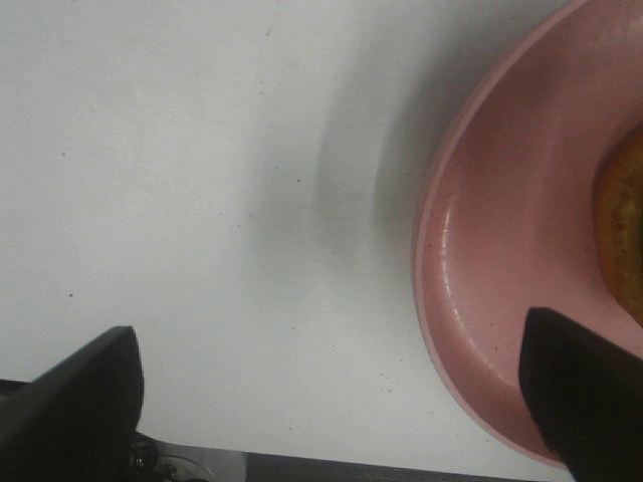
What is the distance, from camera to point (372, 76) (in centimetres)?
19.6

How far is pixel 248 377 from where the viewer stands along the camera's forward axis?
0.222 metres

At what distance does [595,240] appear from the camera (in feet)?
0.679

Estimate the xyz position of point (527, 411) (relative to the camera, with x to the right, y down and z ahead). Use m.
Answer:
(0.046, 0.042, 0.112)

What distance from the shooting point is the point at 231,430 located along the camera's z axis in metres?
0.227

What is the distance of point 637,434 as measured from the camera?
0.080 m

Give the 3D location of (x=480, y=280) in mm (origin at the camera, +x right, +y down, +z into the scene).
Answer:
(68, 25, 214)

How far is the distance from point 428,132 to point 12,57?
158 millimetres

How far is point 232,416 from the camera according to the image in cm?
22.6

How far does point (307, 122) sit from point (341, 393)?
121 mm

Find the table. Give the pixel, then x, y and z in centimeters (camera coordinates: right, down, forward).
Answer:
[200, 151], at (-4.7, -2.8, 19.6)

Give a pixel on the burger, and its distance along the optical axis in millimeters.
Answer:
[625,230], 188 millimeters

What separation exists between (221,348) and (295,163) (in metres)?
0.087

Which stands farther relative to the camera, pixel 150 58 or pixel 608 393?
pixel 150 58

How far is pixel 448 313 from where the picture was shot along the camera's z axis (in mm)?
216

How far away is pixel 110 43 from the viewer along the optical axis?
0.606 feet

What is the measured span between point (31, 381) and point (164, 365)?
0.467 feet

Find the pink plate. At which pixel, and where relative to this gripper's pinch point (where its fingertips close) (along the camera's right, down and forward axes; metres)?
[473, 290], offset (0.065, -0.002, 0.095)

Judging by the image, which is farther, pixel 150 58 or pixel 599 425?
pixel 150 58
